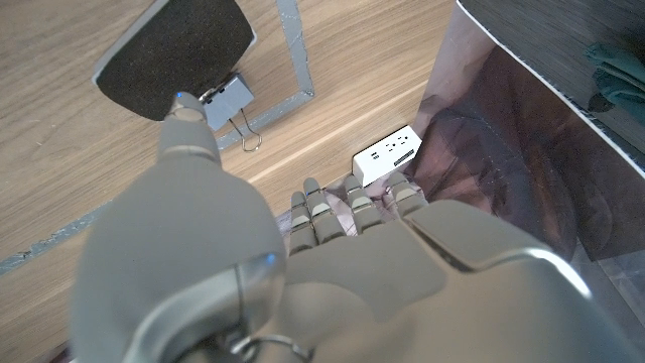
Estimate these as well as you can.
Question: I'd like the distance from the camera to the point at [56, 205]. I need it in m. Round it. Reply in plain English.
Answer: Along the camera's viewing axis, the point at [56, 205] is 0.24 m out.

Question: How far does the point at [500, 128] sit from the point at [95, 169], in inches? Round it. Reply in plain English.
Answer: A string stretched from the point at [95, 169] to the point at [500, 128] would measure 27 in.

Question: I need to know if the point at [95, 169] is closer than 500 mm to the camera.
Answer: Yes.

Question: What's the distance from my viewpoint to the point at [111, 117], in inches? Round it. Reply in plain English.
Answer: The camera is separated from the point at [111, 117] by 8 in.

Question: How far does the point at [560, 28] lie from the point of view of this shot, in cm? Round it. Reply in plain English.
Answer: Along the camera's viewing axis, the point at [560, 28] is 106 cm out.

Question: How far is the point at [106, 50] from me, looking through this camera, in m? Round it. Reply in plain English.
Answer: From the lens, the point at [106, 50] is about 0.16 m away.

